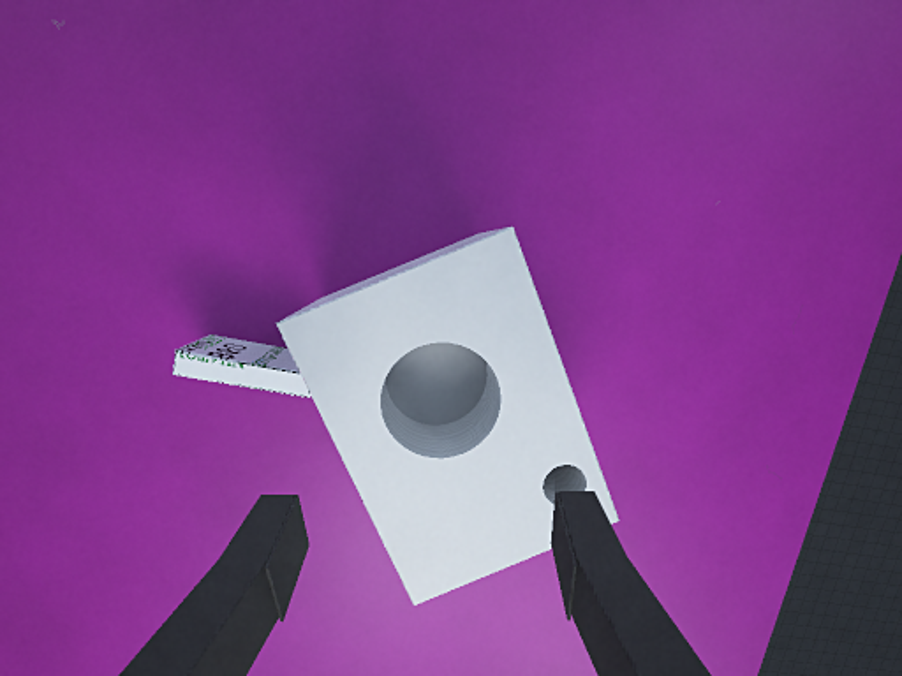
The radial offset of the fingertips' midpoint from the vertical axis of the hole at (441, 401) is 20 mm.
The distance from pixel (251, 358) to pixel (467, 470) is 101 mm.
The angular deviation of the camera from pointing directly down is 12°.
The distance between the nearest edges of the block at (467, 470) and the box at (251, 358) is 8 mm.
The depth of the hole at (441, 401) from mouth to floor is 30 mm.
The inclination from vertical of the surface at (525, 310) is 90°.
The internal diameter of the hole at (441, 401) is 39 mm.
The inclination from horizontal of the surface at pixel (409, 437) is 90°.
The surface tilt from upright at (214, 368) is 89°.
